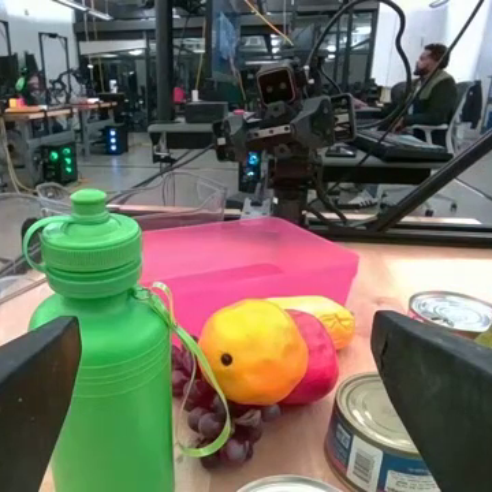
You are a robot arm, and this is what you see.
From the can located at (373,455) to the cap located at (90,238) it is 20.8 cm.
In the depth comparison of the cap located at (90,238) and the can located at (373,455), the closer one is the cap.
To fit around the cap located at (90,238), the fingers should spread 4.7 cm.
